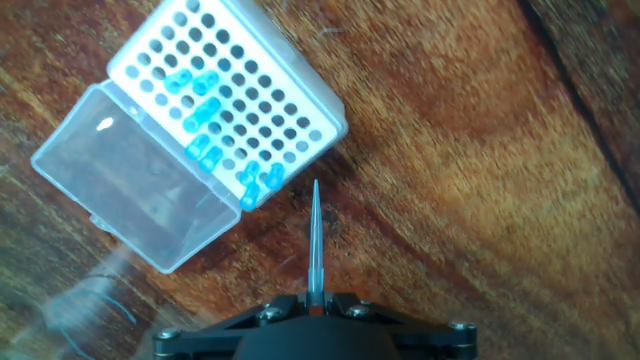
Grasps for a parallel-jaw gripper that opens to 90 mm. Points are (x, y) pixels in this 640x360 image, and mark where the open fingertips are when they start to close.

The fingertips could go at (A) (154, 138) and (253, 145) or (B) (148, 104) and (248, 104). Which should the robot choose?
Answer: A

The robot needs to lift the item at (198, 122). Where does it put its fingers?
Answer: [[189, 43], [199, 185]]

